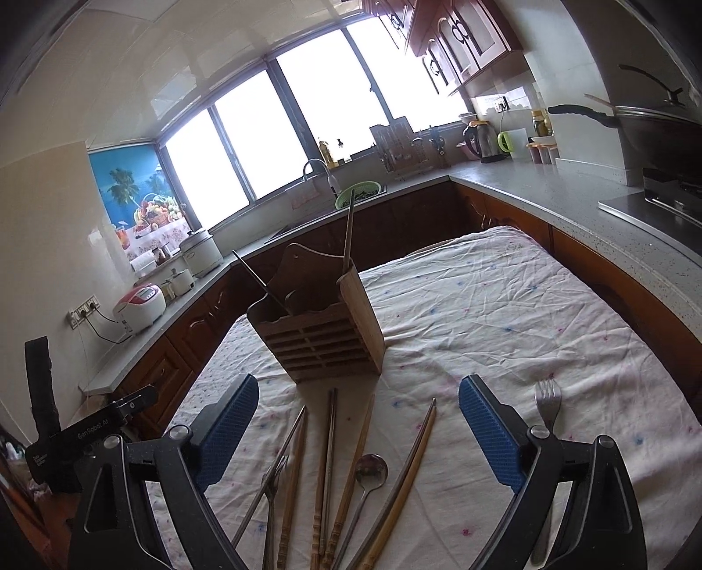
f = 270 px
1. i need the depth for point (362, 189)
[centimeters]
164.1 cm
2. i need the depth for point (266, 443)
[centimeters]
30.6 cm
3. i need the depth for point (195, 338)
[centimeters]
118.7 cm
